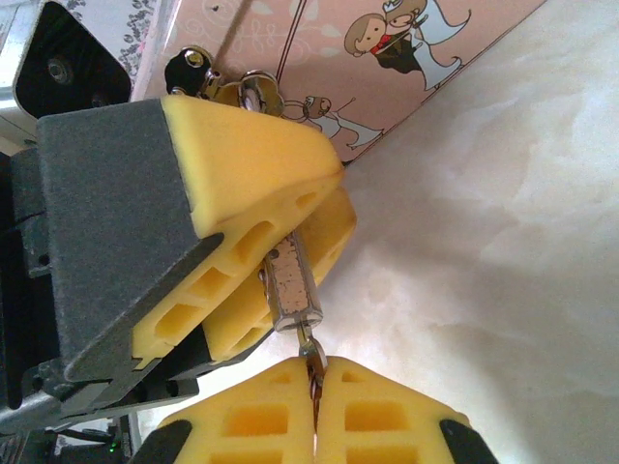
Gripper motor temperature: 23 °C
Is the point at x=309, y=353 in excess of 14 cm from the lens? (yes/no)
No

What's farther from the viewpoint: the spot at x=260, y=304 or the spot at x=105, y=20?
spot at x=105, y=20

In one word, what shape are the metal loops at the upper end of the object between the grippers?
Round

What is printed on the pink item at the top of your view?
It has cartoon figures on it, including ones in white dresses.

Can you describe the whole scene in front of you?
Two grippers with yellow fingers meet around a small metal object with rings at one end. Behind them is a pale, glossy surface with soft cloudy markings. A pink item with printed drawings lies at the top, and some floral-patterned material shows in the top-left corner.

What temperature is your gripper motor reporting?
23 °C

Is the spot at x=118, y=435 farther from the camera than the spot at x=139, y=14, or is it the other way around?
spot at x=139, y=14

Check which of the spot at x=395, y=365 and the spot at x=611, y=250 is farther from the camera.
spot at x=395, y=365

